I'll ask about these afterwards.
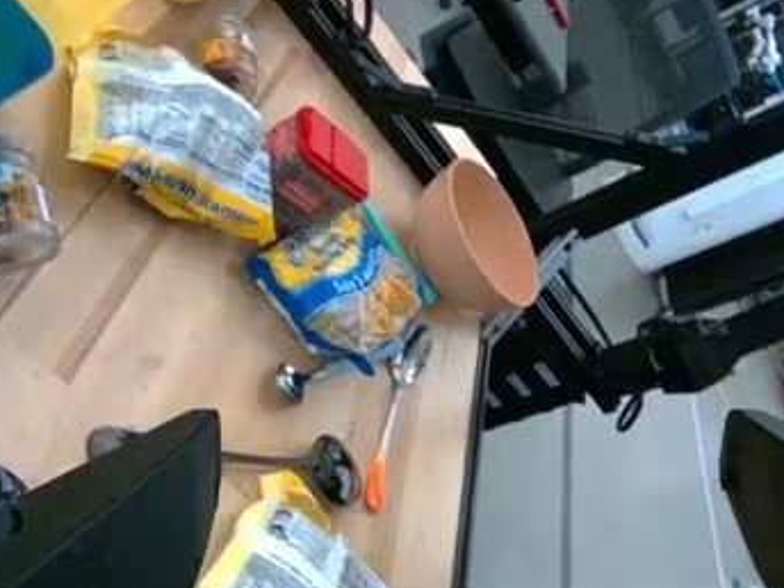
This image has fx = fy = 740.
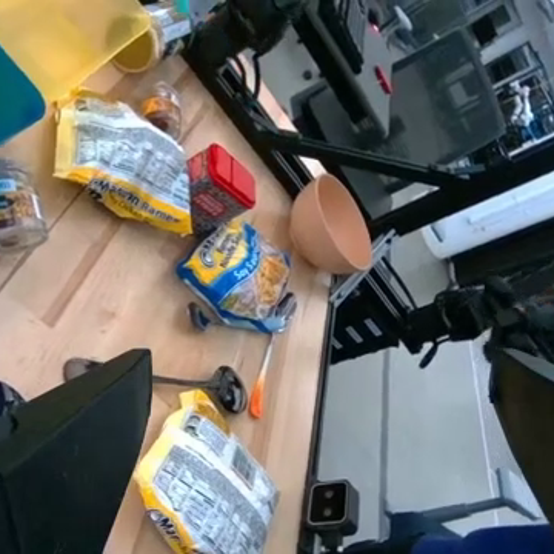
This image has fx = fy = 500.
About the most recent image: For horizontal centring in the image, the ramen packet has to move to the right.
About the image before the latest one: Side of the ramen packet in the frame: left.
